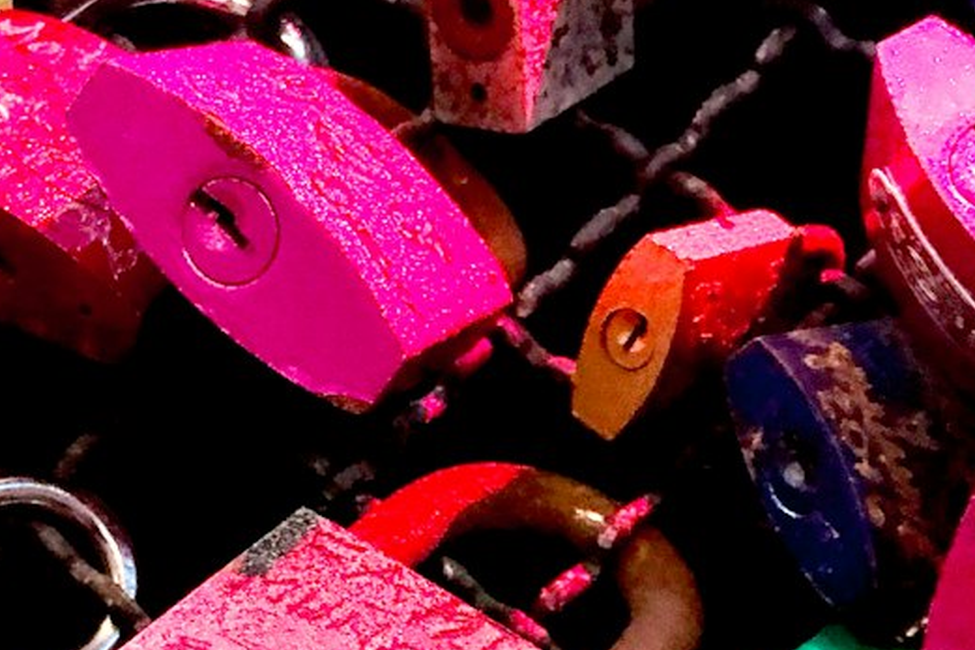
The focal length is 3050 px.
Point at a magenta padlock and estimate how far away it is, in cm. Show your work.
Pixel: (287, 214)
Endpoints: (98, 73), (463, 349)
Size in the image = sqrt((463 - 98)**2 + (349 - 73)**2) = 458 px
Actual size ~ 5.1 cm
Distance = focal length * actual size / size in the image = 3050 * 5.1 / 458 = 34.0 cm
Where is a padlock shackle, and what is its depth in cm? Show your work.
Pixel: (586, 534)
Endpoints: (414, 478), (698, 635)
Size in the image = sqrt((698 - 414)**2 + (635 - 478)**2) = 325 px
Actual size ~ 3.8 cm
Distance = focal length * actual size / size in the image = 3050 * 3.8 / 325 = 35.7 cm
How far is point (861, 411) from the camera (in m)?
0.333
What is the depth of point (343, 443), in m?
0.378
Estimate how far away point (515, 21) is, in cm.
35.5
